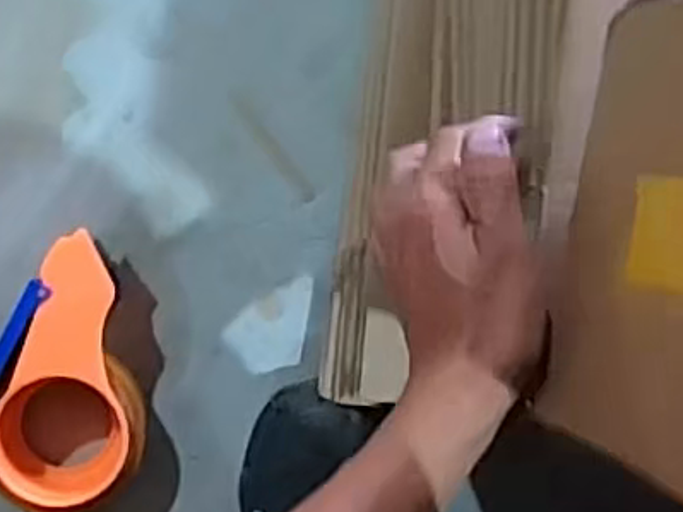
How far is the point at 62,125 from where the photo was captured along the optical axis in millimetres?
639

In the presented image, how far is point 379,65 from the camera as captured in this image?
0.636 metres

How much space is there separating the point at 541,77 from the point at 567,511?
0.905 ft

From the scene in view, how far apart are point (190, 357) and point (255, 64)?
18.8cm

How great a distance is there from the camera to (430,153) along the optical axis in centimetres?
49.2

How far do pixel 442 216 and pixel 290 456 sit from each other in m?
0.210

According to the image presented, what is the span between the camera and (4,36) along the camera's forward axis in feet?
2.081

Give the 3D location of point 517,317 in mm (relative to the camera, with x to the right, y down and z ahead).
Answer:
(74, 26, 444)

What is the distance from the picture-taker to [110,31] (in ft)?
2.114

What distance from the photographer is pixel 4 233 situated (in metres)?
0.630

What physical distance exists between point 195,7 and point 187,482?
11.63 inches

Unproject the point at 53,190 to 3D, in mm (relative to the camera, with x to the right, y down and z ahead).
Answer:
(-178, -40, 636)

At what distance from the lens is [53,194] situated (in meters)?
0.636

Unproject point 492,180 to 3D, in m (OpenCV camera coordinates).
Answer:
(0.065, -0.033, 0.458)

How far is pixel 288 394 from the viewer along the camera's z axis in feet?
2.014

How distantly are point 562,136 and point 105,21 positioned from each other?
0.991ft

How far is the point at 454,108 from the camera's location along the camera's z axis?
0.609 m
